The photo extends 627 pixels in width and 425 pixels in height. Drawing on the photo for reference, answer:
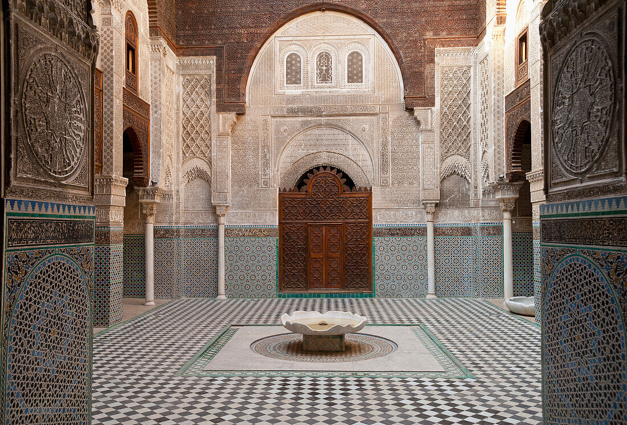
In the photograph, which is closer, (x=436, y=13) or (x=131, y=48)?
(x=131, y=48)

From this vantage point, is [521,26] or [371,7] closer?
[521,26]

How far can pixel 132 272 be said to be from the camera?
28.1ft

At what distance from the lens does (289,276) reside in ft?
28.7

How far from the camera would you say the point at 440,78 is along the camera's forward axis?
336 inches

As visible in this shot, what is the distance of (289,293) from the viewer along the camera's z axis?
862 cm

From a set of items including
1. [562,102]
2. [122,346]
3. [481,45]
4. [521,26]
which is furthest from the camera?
[481,45]

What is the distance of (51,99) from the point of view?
6.72 feet

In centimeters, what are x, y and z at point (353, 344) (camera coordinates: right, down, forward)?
(40, 135, 509)

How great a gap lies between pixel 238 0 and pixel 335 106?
2.50m

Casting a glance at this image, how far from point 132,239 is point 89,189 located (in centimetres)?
654

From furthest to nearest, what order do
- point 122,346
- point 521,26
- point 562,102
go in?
point 521,26, point 122,346, point 562,102

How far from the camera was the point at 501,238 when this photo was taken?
8109 mm

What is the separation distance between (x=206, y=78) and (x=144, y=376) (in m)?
5.96

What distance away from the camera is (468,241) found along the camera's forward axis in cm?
836

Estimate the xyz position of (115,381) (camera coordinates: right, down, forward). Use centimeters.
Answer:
(-153, 131, 386)

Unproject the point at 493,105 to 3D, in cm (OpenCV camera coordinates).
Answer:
(275, -163, 761)

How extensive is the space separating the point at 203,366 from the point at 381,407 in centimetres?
170

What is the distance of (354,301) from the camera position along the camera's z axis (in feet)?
26.9

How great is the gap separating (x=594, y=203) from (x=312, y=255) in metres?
7.02

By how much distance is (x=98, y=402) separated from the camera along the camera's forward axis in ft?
11.1

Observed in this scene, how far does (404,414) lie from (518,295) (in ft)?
18.4

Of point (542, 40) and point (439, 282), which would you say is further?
point (439, 282)
